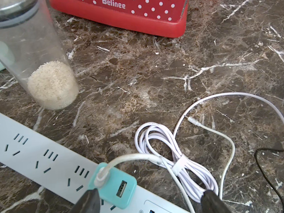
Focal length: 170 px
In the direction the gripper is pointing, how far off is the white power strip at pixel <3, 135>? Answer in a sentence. Only counting the approach direction, the white power strip at pixel <3, 135> is forward of the fingertip plane by 99 mm.
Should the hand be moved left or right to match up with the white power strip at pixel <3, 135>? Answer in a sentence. Compared with the jaws, the white power strip at pixel <3, 135> is off to the left.
